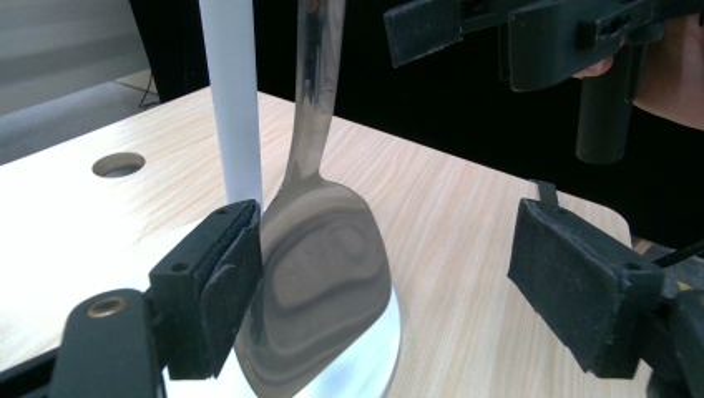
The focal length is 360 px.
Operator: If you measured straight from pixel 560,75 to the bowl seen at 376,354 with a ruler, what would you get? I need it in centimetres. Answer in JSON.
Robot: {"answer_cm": 19.7}
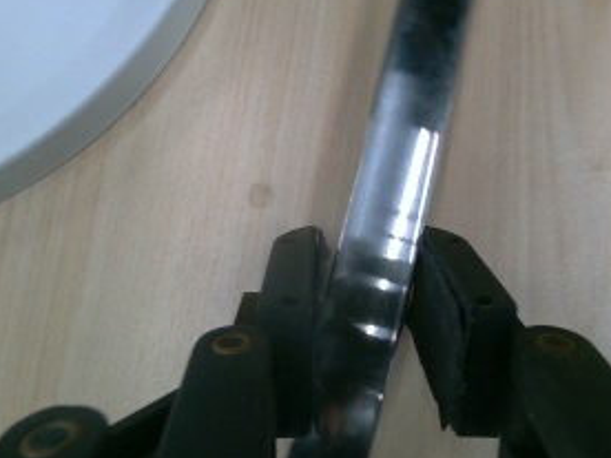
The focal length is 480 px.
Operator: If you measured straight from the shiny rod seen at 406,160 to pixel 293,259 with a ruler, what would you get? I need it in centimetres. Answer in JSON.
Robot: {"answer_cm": 2.8}
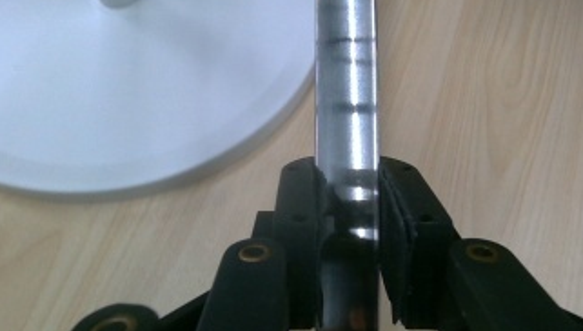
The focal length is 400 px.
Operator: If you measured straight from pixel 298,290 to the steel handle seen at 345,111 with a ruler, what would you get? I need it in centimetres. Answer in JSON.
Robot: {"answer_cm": 4.1}
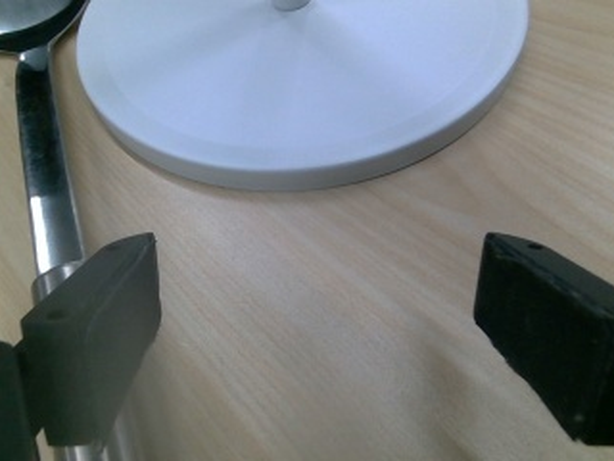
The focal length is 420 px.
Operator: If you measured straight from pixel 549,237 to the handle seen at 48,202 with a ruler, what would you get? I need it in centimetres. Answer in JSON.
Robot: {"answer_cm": 17.3}
